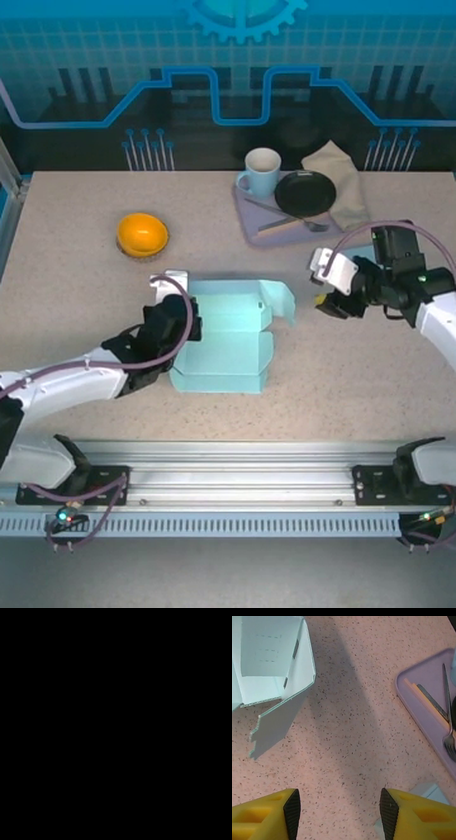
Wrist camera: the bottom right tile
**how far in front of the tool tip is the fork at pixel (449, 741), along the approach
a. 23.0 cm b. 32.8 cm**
a.

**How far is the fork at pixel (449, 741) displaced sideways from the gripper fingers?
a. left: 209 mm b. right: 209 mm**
b.

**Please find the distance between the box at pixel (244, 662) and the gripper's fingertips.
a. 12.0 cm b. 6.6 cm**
a.

